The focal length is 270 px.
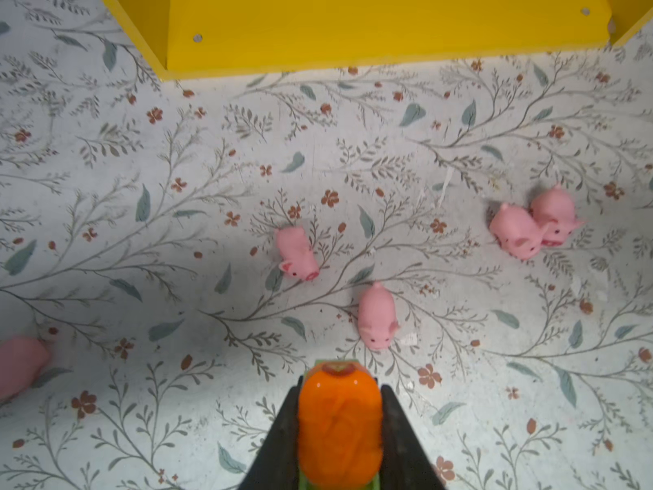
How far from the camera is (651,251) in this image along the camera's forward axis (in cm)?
24.1

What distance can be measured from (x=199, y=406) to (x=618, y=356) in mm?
353

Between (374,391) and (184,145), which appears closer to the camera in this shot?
(374,391)

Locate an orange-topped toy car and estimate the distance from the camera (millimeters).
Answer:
(339, 428), 77 millimeters

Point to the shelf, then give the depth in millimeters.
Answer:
(370, 34), 294 millimeters

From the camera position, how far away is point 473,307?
0.236 m

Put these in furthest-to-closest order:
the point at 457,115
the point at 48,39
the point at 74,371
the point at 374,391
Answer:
the point at 48,39 → the point at 457,115 → the point at 74,371 → the point at 374,391

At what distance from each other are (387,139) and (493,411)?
24.4 cm

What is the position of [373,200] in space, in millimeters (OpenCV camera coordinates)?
(45, -40, 261)

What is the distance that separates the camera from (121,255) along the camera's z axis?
0.839ft

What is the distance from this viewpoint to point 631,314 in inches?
9.03

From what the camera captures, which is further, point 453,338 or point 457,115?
point 457,115

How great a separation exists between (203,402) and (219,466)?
0.148ft

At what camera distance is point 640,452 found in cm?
20.6

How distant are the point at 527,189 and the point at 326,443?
28.7 centimetres

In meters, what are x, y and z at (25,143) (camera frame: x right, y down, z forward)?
(-0.294, -0.093, 0.284)

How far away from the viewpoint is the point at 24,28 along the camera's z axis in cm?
31.7

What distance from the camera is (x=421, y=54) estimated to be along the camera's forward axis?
0.948 ft

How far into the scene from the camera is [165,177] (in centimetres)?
27.2
